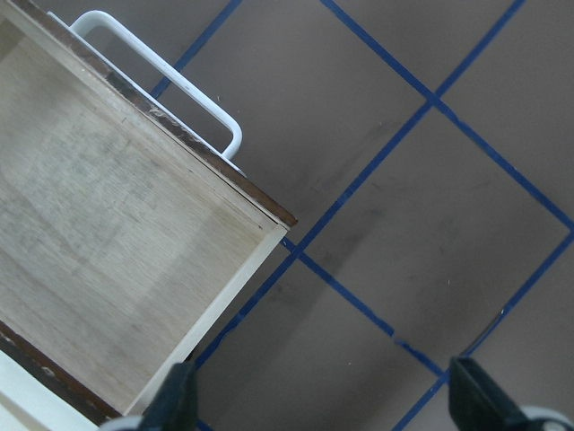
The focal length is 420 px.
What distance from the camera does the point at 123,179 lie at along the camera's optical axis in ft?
1.22

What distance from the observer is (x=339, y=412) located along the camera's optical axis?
50.4cm

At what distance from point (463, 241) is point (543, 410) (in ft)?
0.76

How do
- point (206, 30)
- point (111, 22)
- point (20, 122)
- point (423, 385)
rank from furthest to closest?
point (423, 385) > point (206, 30) > point (20, 122) > point (111, 22)

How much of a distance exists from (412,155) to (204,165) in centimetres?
26.0

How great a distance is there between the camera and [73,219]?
366 mm

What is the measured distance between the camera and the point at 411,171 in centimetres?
48.6

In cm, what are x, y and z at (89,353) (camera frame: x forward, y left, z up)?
(36.6, 17.5, -12.0)

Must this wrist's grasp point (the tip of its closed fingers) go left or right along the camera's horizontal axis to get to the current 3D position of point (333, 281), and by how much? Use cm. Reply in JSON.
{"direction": "right", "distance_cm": 4.1}

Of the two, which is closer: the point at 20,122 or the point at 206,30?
the point at 20,122

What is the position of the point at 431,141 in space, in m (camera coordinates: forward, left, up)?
(0.483, -0.167, 0.088)

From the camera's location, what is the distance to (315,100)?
479mm

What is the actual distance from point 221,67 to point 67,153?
19.7cm

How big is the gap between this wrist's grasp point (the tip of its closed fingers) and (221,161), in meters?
0.19

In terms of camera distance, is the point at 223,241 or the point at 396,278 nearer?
the point at 223,241

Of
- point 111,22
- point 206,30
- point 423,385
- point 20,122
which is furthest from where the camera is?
point 423,385

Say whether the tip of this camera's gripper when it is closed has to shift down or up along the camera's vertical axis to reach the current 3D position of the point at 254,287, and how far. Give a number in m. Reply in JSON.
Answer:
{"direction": "down", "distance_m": 0.026}

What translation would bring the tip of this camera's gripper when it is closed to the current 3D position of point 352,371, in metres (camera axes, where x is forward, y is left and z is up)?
(0.341, -0.065, -0.128)

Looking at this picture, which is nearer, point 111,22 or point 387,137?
point 111,22

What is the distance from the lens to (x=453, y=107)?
481 mm

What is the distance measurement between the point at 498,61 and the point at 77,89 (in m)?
0.45

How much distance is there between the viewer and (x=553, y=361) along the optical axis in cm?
50.4

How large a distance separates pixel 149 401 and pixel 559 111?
52.6cm

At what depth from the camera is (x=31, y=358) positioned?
11.22 inches

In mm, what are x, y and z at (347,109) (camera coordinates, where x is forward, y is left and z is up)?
(480, -69, 123)

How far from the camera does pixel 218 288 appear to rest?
0.38 meters

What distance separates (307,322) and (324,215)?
130 millimetres
